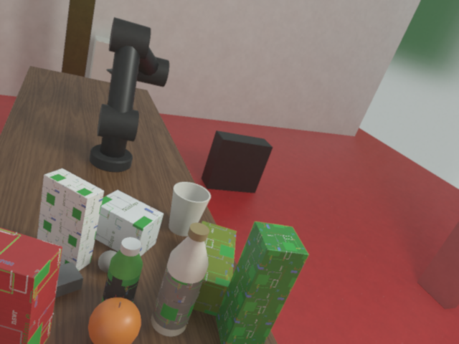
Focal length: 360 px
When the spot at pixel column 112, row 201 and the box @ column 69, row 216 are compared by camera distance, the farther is the spot at pixel column 112, row 201.
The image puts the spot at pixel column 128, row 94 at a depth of 0.959 meters.
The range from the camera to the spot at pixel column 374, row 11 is 4.414 meters.
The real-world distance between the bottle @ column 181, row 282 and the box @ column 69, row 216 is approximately 0.225 meters.
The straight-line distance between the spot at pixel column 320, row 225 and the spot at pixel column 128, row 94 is 1.921 meters.
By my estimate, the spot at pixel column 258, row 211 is 2.437 meters from the camera.
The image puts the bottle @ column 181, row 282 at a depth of 0.535 meters.
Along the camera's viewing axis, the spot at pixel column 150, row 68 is 1.089 meters out.
